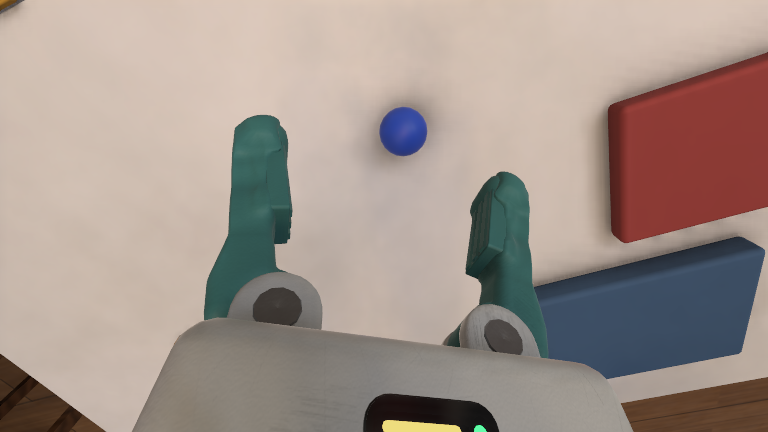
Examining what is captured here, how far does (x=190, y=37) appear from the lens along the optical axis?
240 millimetres

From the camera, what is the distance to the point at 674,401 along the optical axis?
1.151m

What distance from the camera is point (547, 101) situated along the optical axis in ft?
0.845

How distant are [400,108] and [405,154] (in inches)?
1.35

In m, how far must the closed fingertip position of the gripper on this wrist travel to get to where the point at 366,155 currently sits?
0.164

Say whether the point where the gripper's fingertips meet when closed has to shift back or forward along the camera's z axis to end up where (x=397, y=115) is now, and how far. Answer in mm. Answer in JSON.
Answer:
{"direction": "forward", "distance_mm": 114}

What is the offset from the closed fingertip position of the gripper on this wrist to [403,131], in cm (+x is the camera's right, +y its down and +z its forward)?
(1.3, -4.3, 11.2)

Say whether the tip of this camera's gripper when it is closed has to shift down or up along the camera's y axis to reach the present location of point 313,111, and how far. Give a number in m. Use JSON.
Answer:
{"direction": "up", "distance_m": 0.068}

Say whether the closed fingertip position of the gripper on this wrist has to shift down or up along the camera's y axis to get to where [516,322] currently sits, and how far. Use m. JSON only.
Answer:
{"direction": "down", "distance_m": 0.044}

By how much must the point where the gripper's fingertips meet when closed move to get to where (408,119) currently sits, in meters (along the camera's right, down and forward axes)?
(0.017, -0.052, 0.112)

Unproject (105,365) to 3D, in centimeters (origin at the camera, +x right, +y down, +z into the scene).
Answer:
(-36.7, 19.7, 42.1)

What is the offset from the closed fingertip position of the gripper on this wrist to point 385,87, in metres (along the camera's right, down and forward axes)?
(0.000, -0.084, 0.133)

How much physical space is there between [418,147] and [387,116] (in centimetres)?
3.3

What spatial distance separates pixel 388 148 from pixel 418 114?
0.034 m

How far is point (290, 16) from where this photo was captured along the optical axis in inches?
9.15

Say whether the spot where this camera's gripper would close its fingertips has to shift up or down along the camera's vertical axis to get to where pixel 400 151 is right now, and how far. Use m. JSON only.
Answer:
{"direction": "up", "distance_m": 0.031}

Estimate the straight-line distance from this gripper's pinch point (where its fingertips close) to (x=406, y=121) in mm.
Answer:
123

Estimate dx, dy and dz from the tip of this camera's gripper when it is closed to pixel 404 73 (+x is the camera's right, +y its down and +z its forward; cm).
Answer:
(1.5, -9.3, 12.8)

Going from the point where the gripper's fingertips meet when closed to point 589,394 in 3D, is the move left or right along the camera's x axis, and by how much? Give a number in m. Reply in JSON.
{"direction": "right", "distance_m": 0.032}

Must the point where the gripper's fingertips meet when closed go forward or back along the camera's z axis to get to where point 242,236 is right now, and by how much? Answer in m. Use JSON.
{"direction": "back", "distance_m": 0.046}
